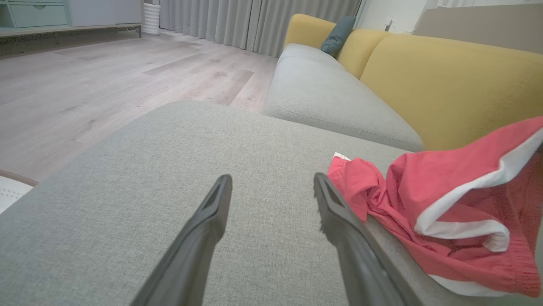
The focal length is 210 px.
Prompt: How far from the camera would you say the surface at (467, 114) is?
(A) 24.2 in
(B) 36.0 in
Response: A

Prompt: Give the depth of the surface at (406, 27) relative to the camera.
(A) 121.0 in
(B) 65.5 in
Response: B

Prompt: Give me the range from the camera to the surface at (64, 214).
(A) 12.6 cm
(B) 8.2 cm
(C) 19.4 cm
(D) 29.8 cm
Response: C

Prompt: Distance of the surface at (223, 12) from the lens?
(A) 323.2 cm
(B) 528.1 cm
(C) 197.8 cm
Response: A

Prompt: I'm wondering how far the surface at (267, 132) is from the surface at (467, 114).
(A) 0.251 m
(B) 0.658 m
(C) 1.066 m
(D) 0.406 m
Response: B

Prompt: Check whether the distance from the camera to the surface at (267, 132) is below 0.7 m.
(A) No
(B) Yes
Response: B

